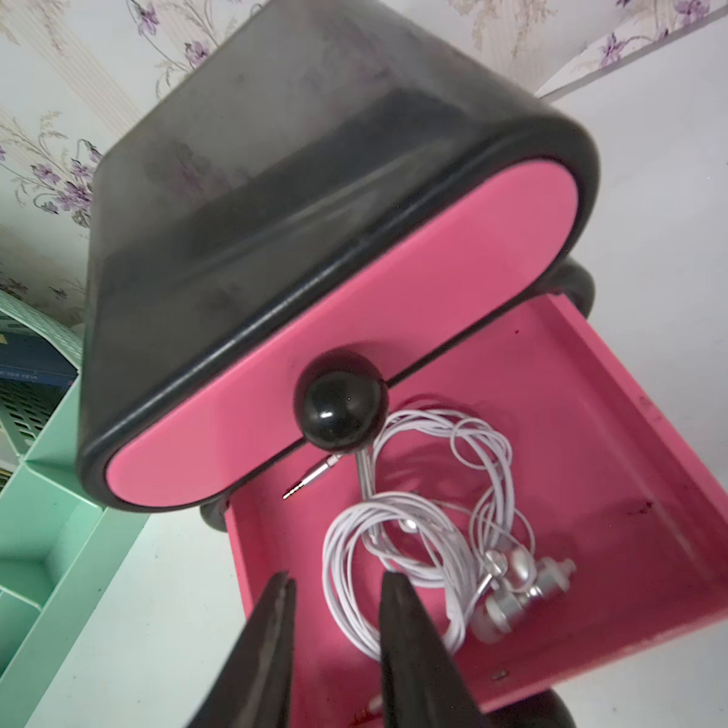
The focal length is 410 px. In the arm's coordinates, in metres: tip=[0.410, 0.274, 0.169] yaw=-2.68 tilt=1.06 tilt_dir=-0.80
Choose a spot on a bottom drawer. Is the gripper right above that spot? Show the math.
Bottom drawer: pixel (622, 502)
Where the gripper would land: (435, 603)
Gap right in the picture ~ 0.072 m
Gap up in the picture ~ 0.031 m
Picture right, in the arm's axes = (cos(yaw), sin(yaw)) = (cos(-2.68), sin(-2.68)) = (-0.895, -0.445)
Picture up, in the arm's axes = (-sin(yaw), cos(yaw)) = (0.445, -0.895)
Move = gap right * picture right + gap up * picture up = 0.072 * (-0.895, -0.445) + 0.031 * (0.445, -0.895) = (-0.051, -0.060) m
Goal = tip + move = (0.410, 0.274) + (-0.051, -0.060) = (0.359, 0.214) m
Length of the move = sqrt((-0.051)**2 + (-0.060)**2) = 0.079 m
Lined up (within 0.02 m)? 0.079 >= 0.02, so no
